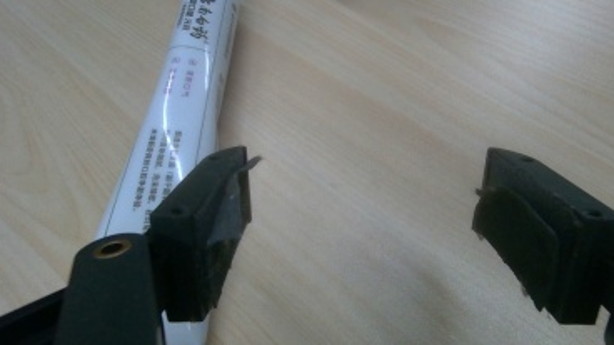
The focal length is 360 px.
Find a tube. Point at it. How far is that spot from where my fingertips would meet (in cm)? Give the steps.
Where the fingertips would meet: at (360, 166), depth ≈ 11.2 cm
Tube: at (176, 140), depth ≈ 13.9 cm
Forward = object depth - fingertip depth = 13.9 - 11.2 = 2.7 cm
Right of the fingertips ≈ -6.8 cm
Down from the fingertips ≈ -0.8 cm
Straight-line distance = sqrt(forward^2 + right^2 + down^2) = sqrt(2.7^2 + (-6.8)^2 + (-0.8)^2) = 7.4 cm
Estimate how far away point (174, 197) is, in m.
0.071
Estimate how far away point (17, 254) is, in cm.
14.1
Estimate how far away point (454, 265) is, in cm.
13.4
